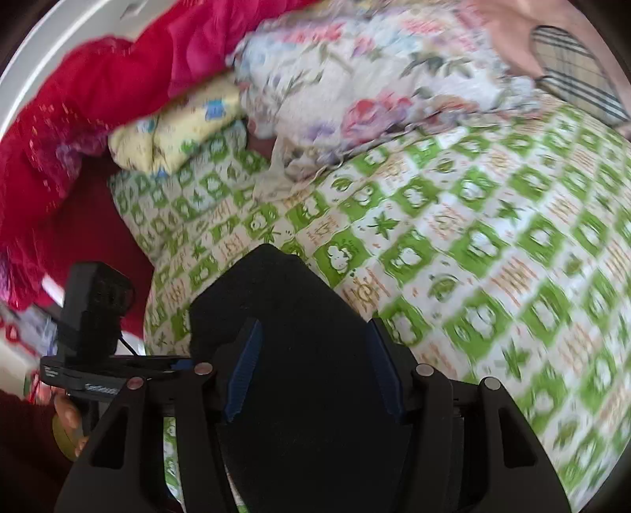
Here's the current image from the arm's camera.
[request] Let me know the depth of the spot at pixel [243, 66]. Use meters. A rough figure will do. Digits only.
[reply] 0.23
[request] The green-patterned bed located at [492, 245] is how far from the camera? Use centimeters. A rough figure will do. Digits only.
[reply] 15
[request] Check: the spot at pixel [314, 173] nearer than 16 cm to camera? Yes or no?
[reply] no
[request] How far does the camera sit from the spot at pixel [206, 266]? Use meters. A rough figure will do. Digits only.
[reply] 0.28
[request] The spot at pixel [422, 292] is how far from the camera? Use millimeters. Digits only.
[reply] 169
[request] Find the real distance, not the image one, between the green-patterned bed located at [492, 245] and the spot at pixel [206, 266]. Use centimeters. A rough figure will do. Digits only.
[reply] 30
